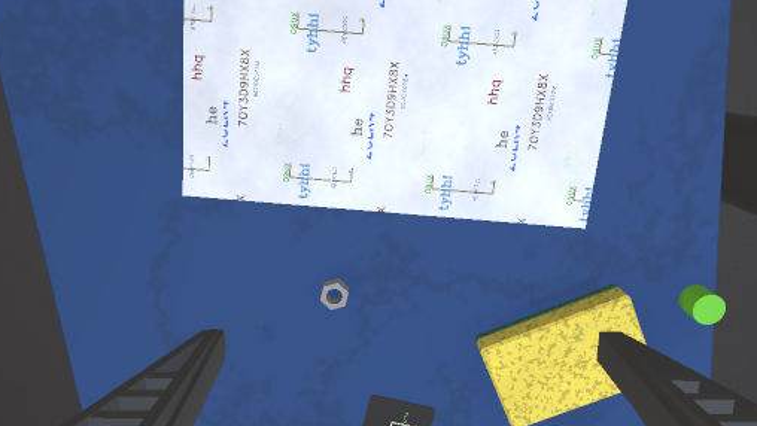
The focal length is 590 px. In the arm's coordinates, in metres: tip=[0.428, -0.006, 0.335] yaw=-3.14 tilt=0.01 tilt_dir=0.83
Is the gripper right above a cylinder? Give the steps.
Cylinder: pixel (702, 304)
Going straight down, the gripper lands at: (382, 149)
Gap right in the image ≈ 0.232 m
Gap up in the image ≈ -0.109 m
Image right, in the arm's axes = (cos(yaw), sin(yaw)) = (cos(-3.14), sin(-3.14)) = (-1.000, -0.002)
Image up, in the arm's axes = (-sin(yaw), cos(yaw)) = (0.002, -1.000)
Move = gap right · image right + gap up · image up = 0.232 · (-1.000, -0.002) + (-0.109) · (0.002, -1.000) = (-0.232, 0.109) m
Goal = tip + move = (0.428, -0.006) + (-0.232, 0.109) = (0.196, 0.103) m
Distance to move = √((-0.232)² + 0.109²) = 0.256 m
Lined up (within 0.02 m)? 0.256 ≥ 0.02, so no
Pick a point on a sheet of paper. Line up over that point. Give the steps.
Sheet of paper: pixel (398, 51)
Going straight down, the gripper lands at: (382, 149)
Gap right in the image ≈ 0.010 m
Gap up in the image ≈ 0.068 m
Image right, in the arm's axes = (cos(yaw), sin(yaw)) = (cos(-3.14), sin(-3.14)) = (-1.000, -0.002)
Image up, in the arm's axes = (-sin(yaw), cos(yaw)) = (0.002, -1.000)
Move = gap right · image right + gap up · image up = 0.010 · (-1.000, -0.002) + 0.068 · (0.002, -1.000) = (-0.010, -0.068) m
Goal = tip + move = (0.428, -0.006) + (-0.010, -0.068) = (0.418, -0.074) m
Distance to move = √((-0.010)² + (-0.068)²) = 0.069 m
Lined up to begin with (within 0.02 m)? 0.069 ≥ 0.02, so no
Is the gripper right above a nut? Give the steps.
Nut: pixel (330, 300)
Going straight down, the gripper lands at: (382, 149)
Gap right in the image ≈ -0.039 m
Gap up in the image ≈ -0.114 m
Image right, in the arm's axes = (cos(yaw), sin(yaw)) = (cos(-3.14), sin(-3.14)) = (-1.000, -0.002)
Image up, in the arm's axes = (-sin(yaw), cos(yaw)) = (0.002, -1.000)
Move = gap right · image right + gap up · image up = -0.039 · (-1.000, -0.002) + (-0.114) · (0.002, -1.000) = (0.039, 0.114) m
Goal = tip + move = (0.428, -0.006) + (0.039, 0.114) = (0.467, 0.108) m
Distance to move = √(0.039² + 0.114²) = 0.120 m
Lined up (within 0.02 m)? 0.120 ≥ 0.02, so no
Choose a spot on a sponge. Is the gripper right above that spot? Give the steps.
Sponge: pixel (556, 355)
Going straight down, the gripper lands at: (382, 149)
Gap right in the image ≈ 0.129 m
Gap up in the image ≈ -0.148 m
Image right, in the arm's axes = (cos(yaw), sin(yaw)) = (cos(-3.14), sin(-3.14)) = (-1.000, -0.002)
Image up, in the arm's axes = (-sin(yaw), cos(yaw)) = (0.002, -1.000)
Move = gap right · image right + gap up · image up = 0.129 · (-1.000, -0.002) + (-0.148) · (0.002, -1.000) = (-0.129, 0.148) m
Goal = tip + move = (0.428, -0.006) + (-0.129, 0.148) = (0.299, 0.142) m
Distance to move = √((-0.129)² + 0.148²) = 0.196 m
Lined up (within 0.02 m)? 0.196 ≥ 0.02, so no
